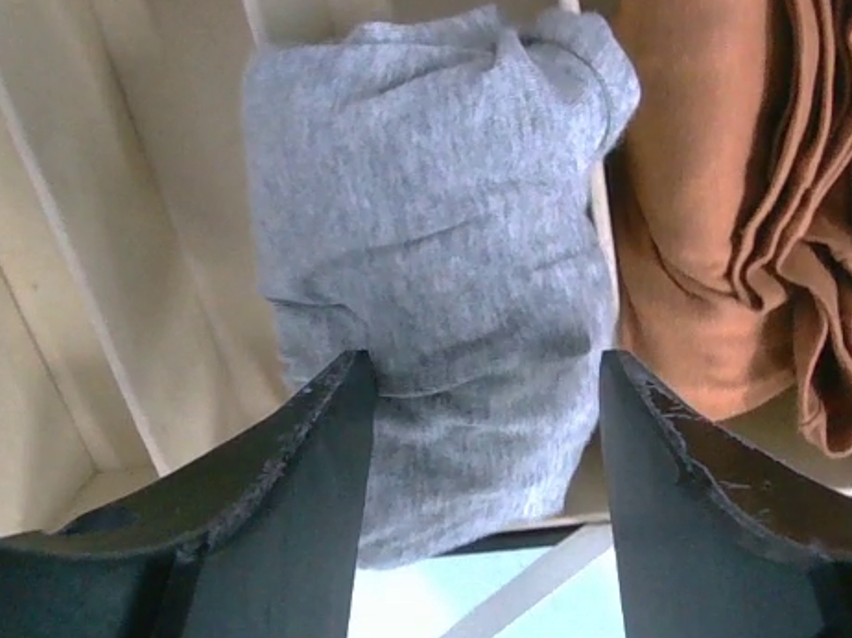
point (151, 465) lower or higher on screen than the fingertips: lower
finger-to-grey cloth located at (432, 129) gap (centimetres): 4.7
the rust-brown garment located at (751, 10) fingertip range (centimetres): 8.0
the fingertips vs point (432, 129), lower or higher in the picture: lower
